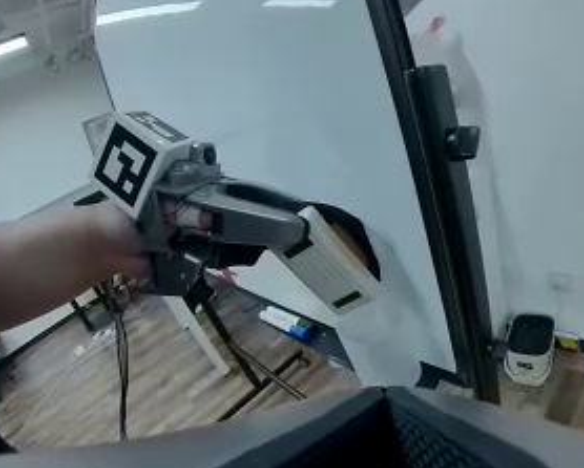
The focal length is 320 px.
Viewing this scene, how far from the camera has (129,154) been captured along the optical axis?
25.1cm

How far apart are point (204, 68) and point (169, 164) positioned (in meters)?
0.25

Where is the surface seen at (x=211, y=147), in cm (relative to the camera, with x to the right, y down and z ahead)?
(-8.0, -8.3, 31.0)

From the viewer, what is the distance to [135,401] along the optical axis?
199.5 centimetres

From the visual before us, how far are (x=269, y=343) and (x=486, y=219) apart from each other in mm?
1500

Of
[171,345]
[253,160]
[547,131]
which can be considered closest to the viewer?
[253,160]

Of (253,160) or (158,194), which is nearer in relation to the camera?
(158,194)

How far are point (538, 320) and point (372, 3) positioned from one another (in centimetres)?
133.6

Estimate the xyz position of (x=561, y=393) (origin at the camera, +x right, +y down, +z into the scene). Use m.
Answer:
(0.972, 0.618, 0.821)

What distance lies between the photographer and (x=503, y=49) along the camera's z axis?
756 millimetres

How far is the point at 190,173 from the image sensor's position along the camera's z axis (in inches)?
11.00

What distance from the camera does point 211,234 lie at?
268 millimetres

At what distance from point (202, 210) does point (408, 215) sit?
17.4cm

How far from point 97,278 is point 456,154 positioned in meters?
0.34

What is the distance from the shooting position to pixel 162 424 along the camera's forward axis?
1.71 metres

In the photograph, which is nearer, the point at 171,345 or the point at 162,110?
the point at 162,110

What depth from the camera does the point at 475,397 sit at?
0.28 m

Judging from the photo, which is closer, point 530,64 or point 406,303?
point 406,303

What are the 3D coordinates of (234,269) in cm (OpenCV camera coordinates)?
(-13.7, 8.3, 76.4)

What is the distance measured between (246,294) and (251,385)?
1.17 m

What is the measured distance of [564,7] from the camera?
56.0 cm

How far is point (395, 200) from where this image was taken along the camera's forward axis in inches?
10.61

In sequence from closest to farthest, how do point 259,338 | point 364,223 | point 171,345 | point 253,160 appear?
1. point 364,223
2. point 253,160
3. point 259,338
4. point 171,345
